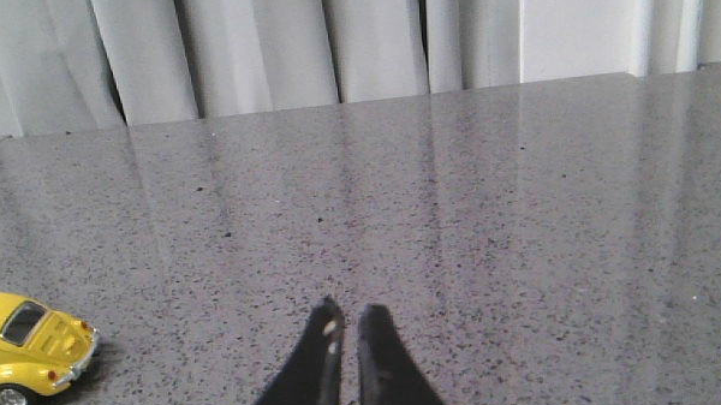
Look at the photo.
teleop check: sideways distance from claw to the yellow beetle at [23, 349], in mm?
Left: 135 millimeters.

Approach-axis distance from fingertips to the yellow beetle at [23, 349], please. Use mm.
Approximately 111 millimeters.

